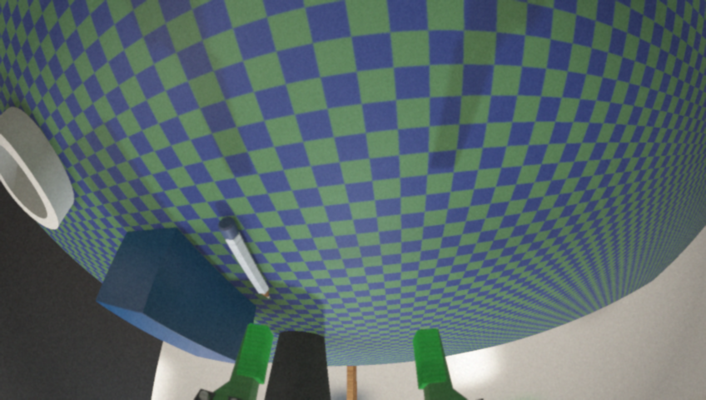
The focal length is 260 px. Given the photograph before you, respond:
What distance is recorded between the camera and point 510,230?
142 millimetres

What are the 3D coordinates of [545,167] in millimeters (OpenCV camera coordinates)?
(97, -16, 106)

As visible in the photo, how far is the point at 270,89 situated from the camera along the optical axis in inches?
3.23

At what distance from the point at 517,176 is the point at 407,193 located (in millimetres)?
57

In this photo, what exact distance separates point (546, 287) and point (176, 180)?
0.34m

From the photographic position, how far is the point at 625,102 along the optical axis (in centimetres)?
7.3

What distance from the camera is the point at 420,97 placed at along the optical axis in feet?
0.28

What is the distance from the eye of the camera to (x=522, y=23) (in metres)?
0.06

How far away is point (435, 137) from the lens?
0.10 m

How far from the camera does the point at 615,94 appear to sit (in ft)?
0.23

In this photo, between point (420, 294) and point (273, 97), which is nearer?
point (273, 97)

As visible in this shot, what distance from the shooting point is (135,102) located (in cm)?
7.8

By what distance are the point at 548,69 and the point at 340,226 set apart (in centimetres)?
12.1

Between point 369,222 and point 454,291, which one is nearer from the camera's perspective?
point 369,222

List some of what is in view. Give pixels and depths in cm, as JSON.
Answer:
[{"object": "pencil", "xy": [242, 254], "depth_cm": 14.1}, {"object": "cup", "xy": [299, 368], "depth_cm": 24.2}, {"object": "block", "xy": [176, 295], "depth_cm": 12.5}]

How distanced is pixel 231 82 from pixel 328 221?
8.1 centimetres

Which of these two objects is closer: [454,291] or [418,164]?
[418,164]

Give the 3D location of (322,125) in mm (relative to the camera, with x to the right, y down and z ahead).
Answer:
(-11, -27, 93)
